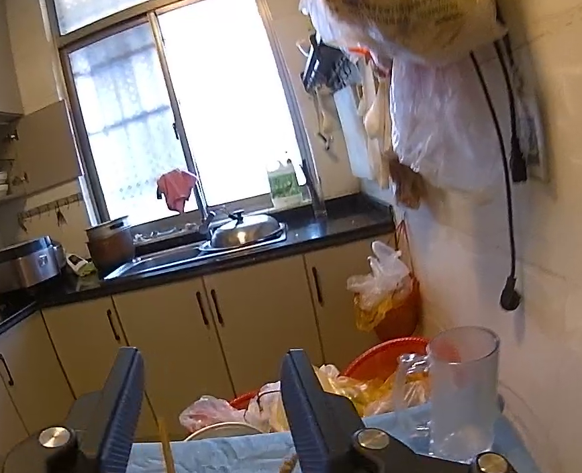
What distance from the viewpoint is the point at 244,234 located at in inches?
62.74

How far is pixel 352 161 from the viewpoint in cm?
169.3

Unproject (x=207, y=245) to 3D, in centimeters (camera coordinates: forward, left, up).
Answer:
(168.3, 34.4, -3.6)

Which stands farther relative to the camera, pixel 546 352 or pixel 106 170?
pixel 106 170

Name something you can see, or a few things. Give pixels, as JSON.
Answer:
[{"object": "glass mug", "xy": [462, 404]}]

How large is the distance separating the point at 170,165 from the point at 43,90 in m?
0.827

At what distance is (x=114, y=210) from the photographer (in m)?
2.052

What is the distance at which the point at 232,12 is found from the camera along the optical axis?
187.9 centimetres

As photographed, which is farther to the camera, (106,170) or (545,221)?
(106,170)

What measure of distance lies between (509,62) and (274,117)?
1.599m

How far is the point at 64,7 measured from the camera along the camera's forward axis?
1850 millimetres

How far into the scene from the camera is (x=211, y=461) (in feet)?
1.601

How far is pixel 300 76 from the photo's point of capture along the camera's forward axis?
181.5 centimetres

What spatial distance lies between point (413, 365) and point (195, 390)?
1287 mm

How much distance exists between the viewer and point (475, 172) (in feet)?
1.873

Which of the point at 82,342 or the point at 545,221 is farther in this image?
the point at 82,342

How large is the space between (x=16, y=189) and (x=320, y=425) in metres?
2.315

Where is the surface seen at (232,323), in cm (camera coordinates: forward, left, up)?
(145.9, 20.7, -31.6)
